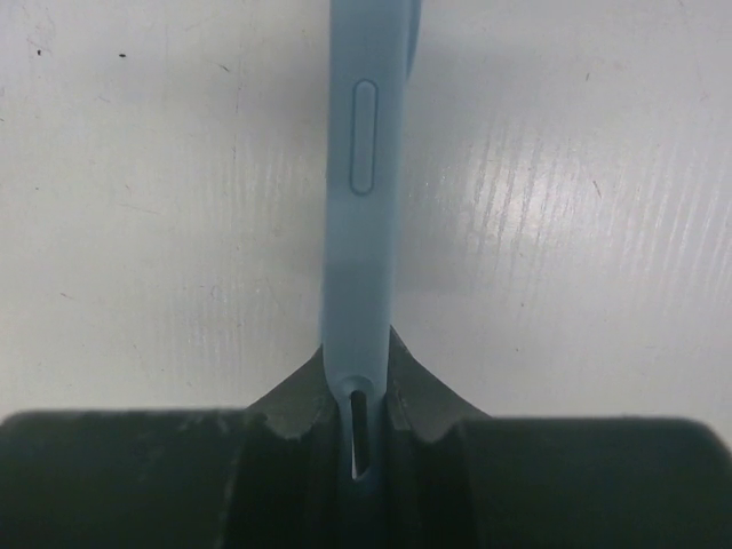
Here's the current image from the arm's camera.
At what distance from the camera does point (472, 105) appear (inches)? Around 5.6in
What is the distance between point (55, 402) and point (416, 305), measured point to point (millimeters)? Around 163mm
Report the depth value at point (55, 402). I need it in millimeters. Around 191mm
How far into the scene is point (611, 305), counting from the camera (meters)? Around 0.153m
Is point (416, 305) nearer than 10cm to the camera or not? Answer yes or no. No
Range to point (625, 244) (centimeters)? Around 14.8cm
